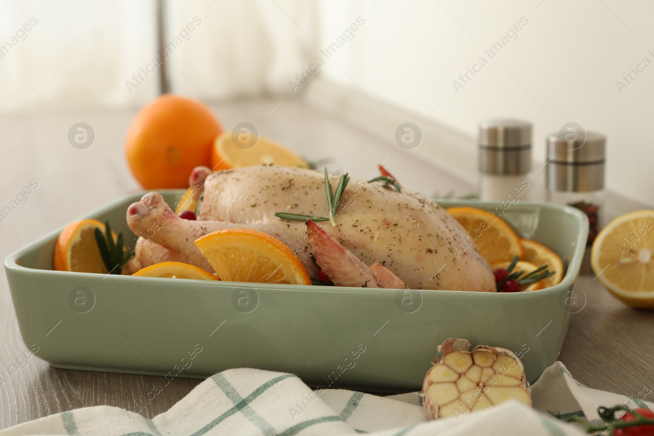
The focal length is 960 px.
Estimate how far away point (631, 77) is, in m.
0.739
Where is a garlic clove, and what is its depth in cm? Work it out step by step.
Location: (507, 394)
Edges: (484, 393), (530, 396)
Span in the image = sqrt((530 - 484)**2 + (396 - 393)**2) = 46 px
True span ~ 2.4 cm
Depth = focal length * true span / span in the image = 960 * 2.4 / 46 = 50.1 cm
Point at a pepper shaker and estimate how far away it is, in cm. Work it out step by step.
Location: (578, 177)
Edges: (570, 136), (590, 269)
Span in the image = sqrt((590 - 570)**2 + (269 - 136)**2) = 134 px
True span ~ 10.1 cm
Depth = focal length * true span / span in the image = 960 * 10.1 / 134 = 72.4 cm
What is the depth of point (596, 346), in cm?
59.6
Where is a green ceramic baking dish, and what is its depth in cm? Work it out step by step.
Location: (283, 316)
Edges: (20, 320), (570, 311)
Span in the image = sqrt((570 - 20)**2 + (320 - 311)**2) = 550 px
True span ~ 30.1 cm
Depth = focal length * true span / span in the image = 960 * 30.1 / 550 = 52.5 cm
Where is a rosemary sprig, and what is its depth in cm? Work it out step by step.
Location: (330, 202)
Edges: (284, 219), (349, 180)
Span in the image = sqrt((349 - 284)**2 + (219 - 180)**2) = 76 px
True span ~ 4.5 cm
Depth = focal length * true span / span in the image = 960 * 4.5 / 76 = 56.8 cm
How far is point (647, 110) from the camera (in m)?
0.733
